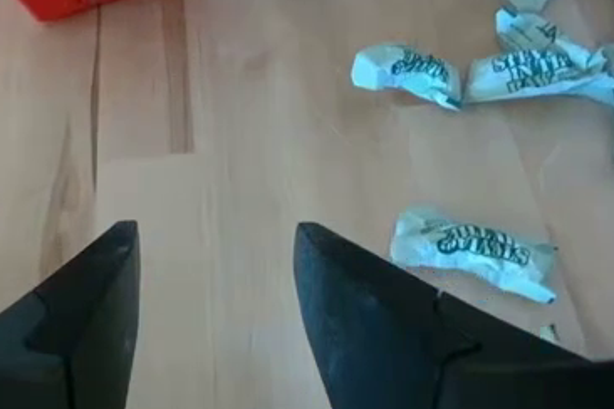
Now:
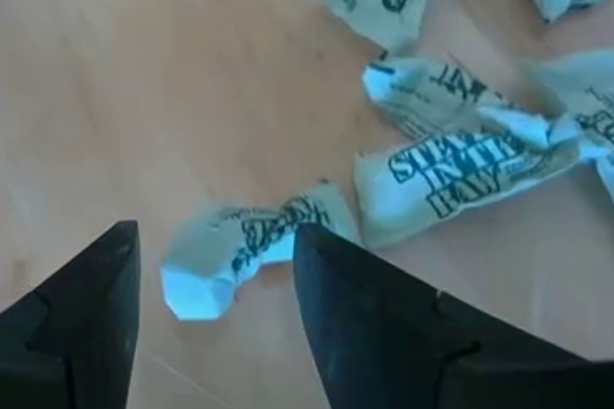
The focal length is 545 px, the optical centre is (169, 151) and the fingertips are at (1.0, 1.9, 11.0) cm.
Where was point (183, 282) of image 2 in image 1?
[364, 64]
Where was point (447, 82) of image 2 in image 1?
[545, 31]
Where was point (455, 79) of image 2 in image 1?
[551, 31]
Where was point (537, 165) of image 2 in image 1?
[575, 75]
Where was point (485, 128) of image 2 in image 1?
[555, 50]
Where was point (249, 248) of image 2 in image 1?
[403, 62]
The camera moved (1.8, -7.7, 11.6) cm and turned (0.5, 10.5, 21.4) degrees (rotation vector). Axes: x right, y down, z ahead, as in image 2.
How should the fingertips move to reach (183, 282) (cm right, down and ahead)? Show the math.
In image 1: (364, 64)
Lens distortion: small
Corrected for the turn = (364, 64) rotated by (-0.5, -10.5, -21.4) degrees = (217, 28)
Disparity in y = 28 - 282 = -254 px
Pixels from centre = 28 - 151 = -123 px
Depth = (focal length * move down - pixels from centre * move ahead) / disparity = (545 * (-7.7) - (-123) * 11.6) / (-254) = (-4196.5 - (-1426.8)) / (-254) = -2769.7 / (-254) = 10.9 cm
Right of the camera = (x - centre x) * depth / focal length = (183 - 169) * 10.9 / 545 = 0.3 cm
Down from the camera = (y - centre y) * depth / focal length = (282 - 151) * 10.9 / 545 = 2.6 cm
Offset = (right, down, depth) - fingertips = (0.3, 2.6, 10.9) - (1.0, 1.9, 11.0) = (-0.7, 0.7, -0.1) cm
Would closing now pinch that exact spot? yes
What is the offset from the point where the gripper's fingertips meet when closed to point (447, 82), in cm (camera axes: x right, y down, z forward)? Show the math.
In image 1: (545, 31)
Lens distortion: small
Corrected for the turn = (545, 31) rotated by (-0.5, -10.5, -21.4) degrees = (354, -53)
Disparity in y = -53 - 82 = -135 px
Pixels from centre = -53 - 151 = -204 px
Depth = (focal length * move down - pixels from centre * move ahead) / disparity = (545 * (-7.7) - (-204) * 11.6) / (-135) = (-4196.5 - (-2366.4)) / (-135) = -1830.1 / (-135) = 13.6 cm
Right of the camera = (x - centre x) * depth / focal length = (447 - 169) * 13.6 / 545 = 6.9 cm
Down from the camera = (y - centre y) * depth / focal length = (82 - 151) * 13.6 / 545 = -1.7 cm
Offset = (right, down, depth) - fingertips = (6.9, -1.7, 13.6) - (1.0, 1.9, 11.0) = (5.9, -3.6, 2.6) cm
Would closing now pinch that exact spot? no
